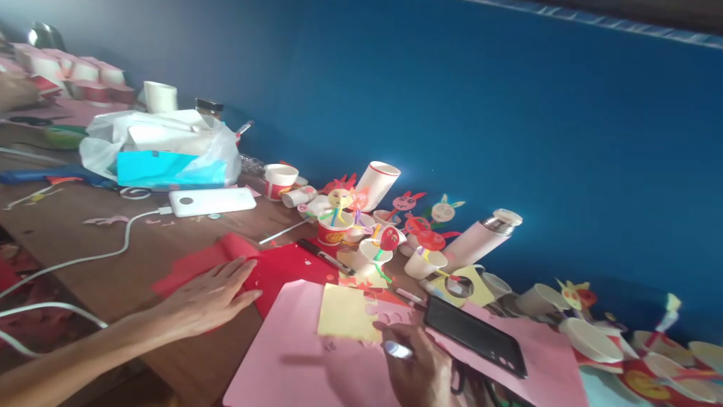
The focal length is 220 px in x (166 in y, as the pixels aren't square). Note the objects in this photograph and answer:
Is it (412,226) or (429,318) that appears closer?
(429,318)

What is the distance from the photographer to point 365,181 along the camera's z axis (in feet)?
1.64

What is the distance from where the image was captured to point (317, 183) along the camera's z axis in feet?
2.08

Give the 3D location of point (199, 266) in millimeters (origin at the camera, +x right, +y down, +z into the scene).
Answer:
(-254, 131, 338)

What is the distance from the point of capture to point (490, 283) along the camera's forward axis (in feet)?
1.61

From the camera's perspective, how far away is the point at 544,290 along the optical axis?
501mm

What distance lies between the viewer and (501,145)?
52.0 centimetres

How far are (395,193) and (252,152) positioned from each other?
0.47m

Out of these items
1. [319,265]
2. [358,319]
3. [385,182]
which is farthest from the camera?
[385,182]

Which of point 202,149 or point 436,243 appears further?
point 202,149

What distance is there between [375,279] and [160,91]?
872mm

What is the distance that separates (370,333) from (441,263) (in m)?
0.22

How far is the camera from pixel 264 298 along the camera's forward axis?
0.33 m

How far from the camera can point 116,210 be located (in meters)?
0.38

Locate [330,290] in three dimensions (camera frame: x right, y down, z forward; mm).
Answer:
(-55, 197, 384)

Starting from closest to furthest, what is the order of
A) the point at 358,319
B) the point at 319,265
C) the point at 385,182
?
the point at 358,319 < the point at 319,265 < the point at 385,182

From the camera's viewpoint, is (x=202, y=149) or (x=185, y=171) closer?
(x=185, y=171)

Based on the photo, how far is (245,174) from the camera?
0.64 meters

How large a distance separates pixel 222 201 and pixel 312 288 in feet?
0.96

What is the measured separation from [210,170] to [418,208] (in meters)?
0.49

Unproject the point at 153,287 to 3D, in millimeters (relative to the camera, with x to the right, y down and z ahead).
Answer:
(-280, 149, 289)

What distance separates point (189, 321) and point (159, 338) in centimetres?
2.6

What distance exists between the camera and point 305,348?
28.9 centimetres
